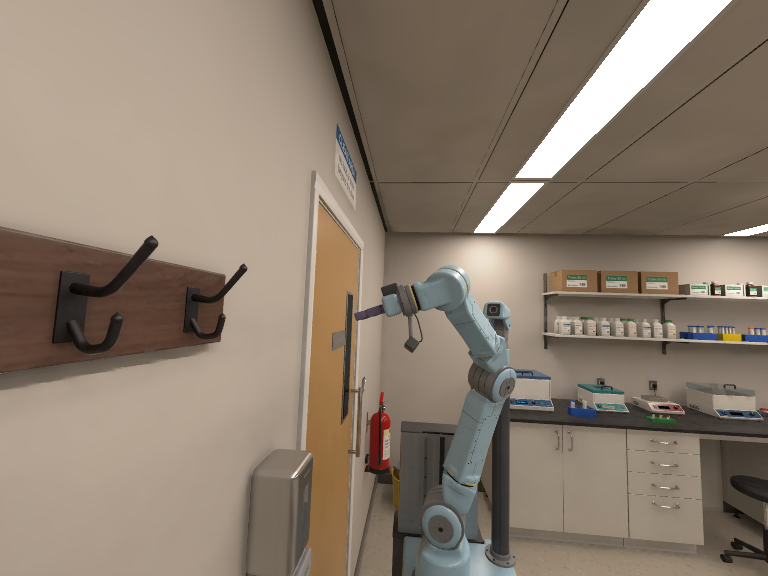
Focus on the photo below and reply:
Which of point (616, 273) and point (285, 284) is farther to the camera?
point (616, 273)

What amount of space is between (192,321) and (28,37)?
27.8 centimetres

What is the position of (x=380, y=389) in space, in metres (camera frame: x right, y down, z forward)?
(-0.035, 1.017, 3.132)

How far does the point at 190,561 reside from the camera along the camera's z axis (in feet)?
1.42

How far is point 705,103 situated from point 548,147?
1.782 ft

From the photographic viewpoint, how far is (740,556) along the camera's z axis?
215.4 cm

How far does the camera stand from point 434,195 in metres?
2.22

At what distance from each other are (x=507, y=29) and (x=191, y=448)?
1.26 meters

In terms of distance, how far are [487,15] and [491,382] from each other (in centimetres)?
100.6

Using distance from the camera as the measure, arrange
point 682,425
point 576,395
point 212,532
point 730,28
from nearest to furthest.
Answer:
point 212,532, point 730,28, point 682,425, point 576,395

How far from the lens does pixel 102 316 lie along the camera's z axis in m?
0.28

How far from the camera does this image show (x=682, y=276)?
297.7cm

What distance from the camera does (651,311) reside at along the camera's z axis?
2.98m

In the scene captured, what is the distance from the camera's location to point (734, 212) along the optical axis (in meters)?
2.35

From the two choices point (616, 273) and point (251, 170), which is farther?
point (616, 273)

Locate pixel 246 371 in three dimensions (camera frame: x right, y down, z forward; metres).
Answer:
(-0.250, 0.152, 0.568)

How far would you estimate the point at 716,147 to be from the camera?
1.50 m

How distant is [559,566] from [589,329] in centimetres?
175.7

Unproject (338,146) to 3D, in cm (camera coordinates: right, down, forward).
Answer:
(-17.3, -53.9, 119.0)

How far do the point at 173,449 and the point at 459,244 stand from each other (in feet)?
9.99

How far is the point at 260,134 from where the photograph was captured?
595 mm

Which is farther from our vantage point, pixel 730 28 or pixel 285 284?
pixel 730 28

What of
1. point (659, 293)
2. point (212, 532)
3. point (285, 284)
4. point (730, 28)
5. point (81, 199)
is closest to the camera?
point (81, 199)
